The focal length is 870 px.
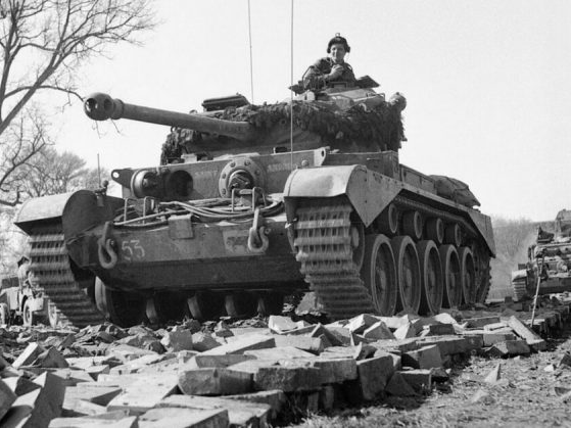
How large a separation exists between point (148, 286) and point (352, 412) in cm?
597

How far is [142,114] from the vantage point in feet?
29.6

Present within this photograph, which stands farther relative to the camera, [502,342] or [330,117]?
[330,117]

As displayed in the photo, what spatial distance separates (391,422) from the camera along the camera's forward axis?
150 inches

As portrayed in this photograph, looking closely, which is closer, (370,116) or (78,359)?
(78,359)

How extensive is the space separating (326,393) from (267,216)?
445 cm

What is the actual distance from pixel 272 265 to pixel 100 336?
194cm

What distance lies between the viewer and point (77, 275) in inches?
376

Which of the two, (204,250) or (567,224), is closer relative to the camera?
(204,250)

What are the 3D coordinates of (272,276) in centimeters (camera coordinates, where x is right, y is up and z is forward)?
(-14, -65, 909)

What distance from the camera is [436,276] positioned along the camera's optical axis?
11.6 meters

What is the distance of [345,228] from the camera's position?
25.3 ft

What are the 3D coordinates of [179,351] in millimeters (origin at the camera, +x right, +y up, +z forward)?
(-723, -938, 5884)

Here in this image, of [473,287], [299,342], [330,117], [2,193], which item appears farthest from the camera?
[2,193]

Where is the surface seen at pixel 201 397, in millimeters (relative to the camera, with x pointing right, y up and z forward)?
(-371, -813, 3829)

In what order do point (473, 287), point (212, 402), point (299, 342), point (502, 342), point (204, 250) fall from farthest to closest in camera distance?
1. point (473, 287)
2. point (204, 250)
3. point (502, 342)
4. point (299, 342)
5. point (212, 402)

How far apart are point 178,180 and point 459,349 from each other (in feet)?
15.8

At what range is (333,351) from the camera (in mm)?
5272

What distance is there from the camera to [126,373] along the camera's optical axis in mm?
5127

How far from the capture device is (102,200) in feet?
31.2

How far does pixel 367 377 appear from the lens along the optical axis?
4420 millimetres

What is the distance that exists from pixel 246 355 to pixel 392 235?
18.1 ft

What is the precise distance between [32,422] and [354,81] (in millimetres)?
9754
